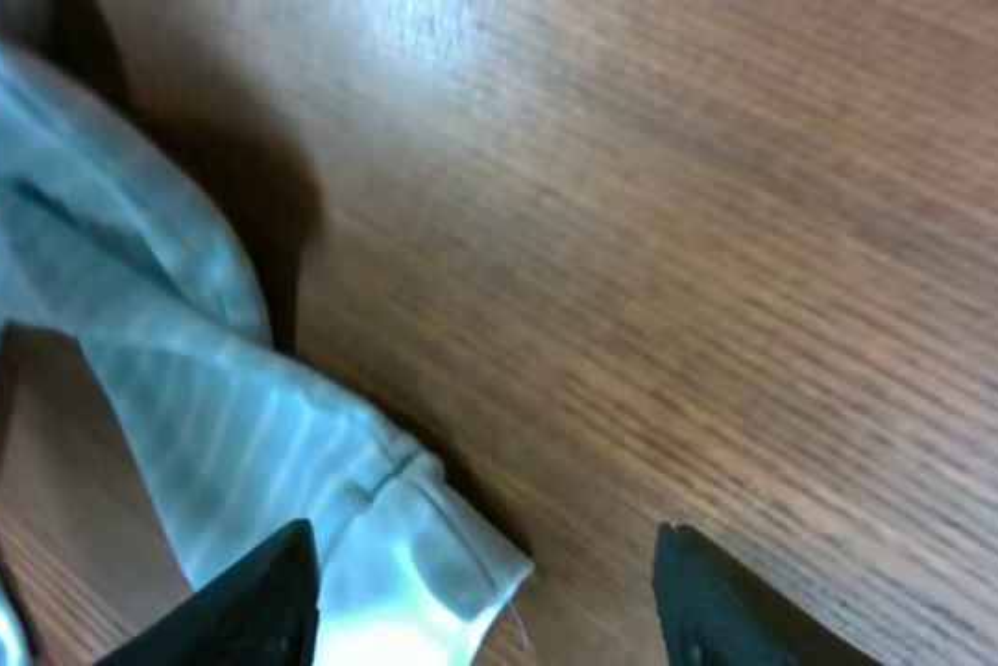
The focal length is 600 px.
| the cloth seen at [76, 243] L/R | Left |
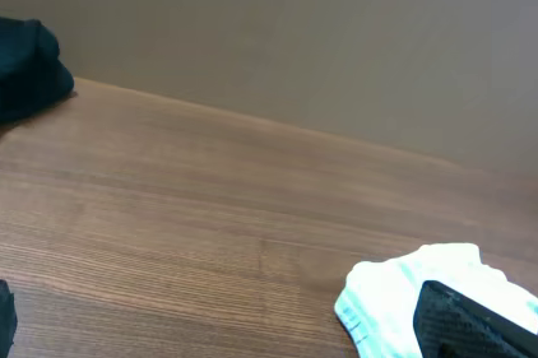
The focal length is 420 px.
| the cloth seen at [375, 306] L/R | Right |
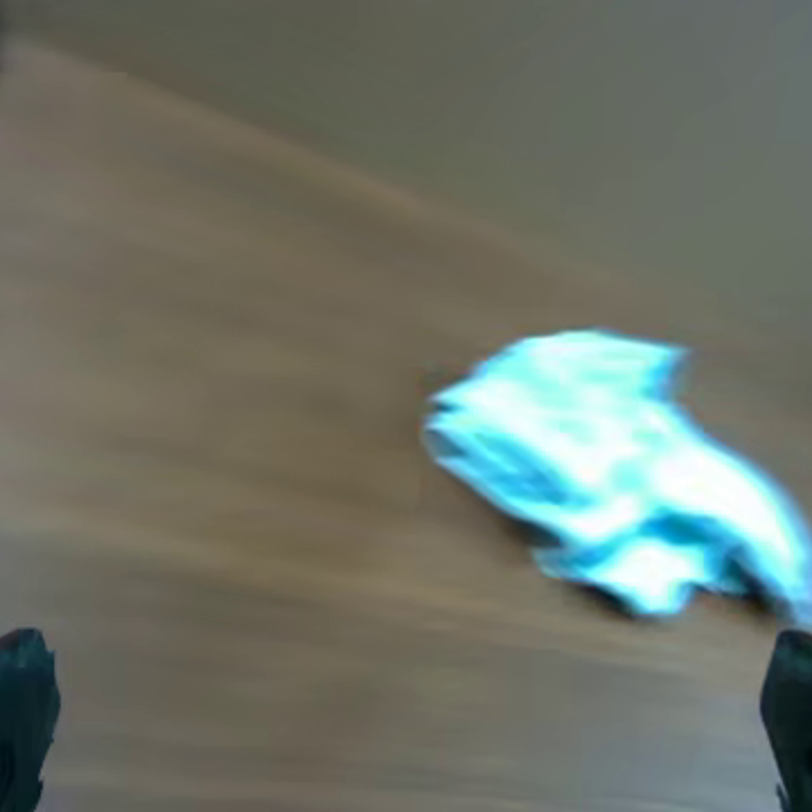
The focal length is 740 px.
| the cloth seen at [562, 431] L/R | Right |
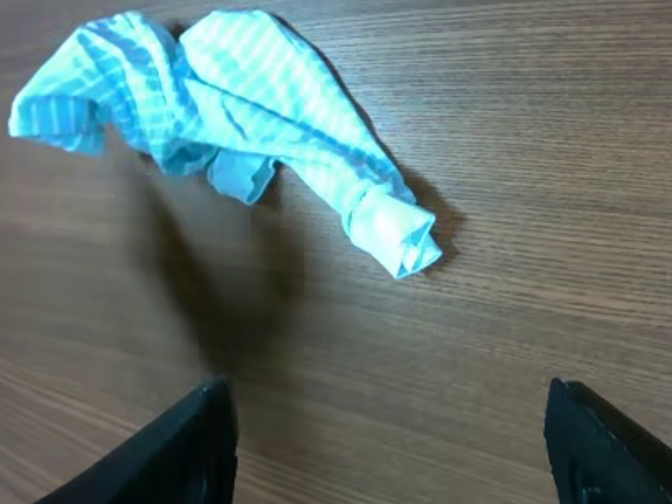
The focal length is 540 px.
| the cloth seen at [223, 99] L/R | Left |
